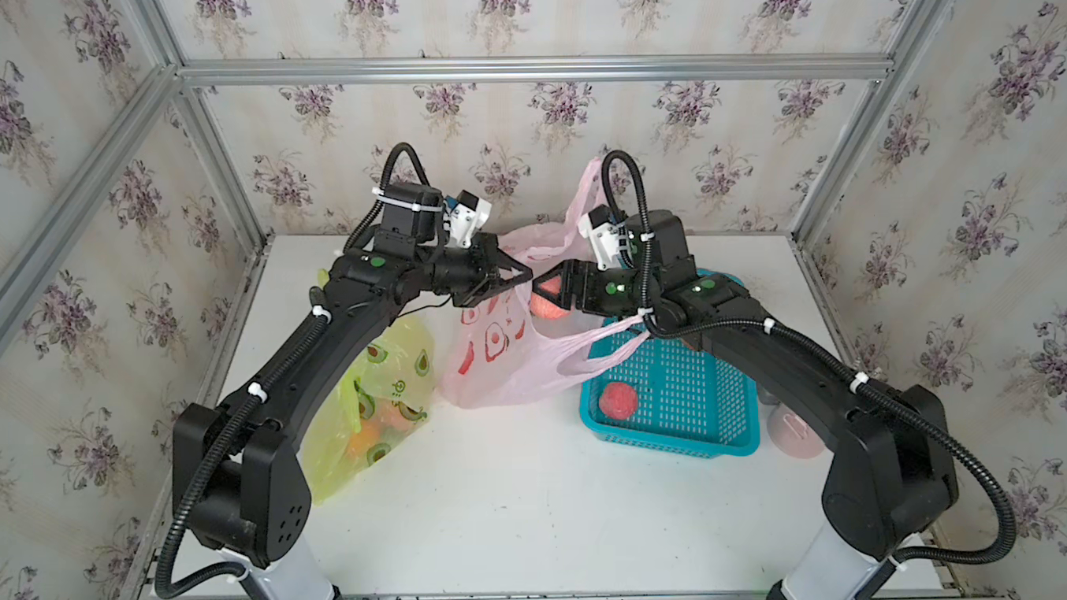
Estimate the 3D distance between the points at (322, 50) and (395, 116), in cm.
16.2
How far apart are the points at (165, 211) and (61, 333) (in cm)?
28.6
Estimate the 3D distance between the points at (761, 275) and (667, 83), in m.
0.433
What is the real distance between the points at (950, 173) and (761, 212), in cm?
37.3
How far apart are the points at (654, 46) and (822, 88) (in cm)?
32.1
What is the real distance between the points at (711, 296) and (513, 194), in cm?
63.7
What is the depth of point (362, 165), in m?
1.131
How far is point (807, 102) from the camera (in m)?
1.044
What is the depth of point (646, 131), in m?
1.091
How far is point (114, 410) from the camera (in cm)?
82.8
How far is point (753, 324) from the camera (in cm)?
58.1
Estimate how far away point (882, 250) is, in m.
1.036
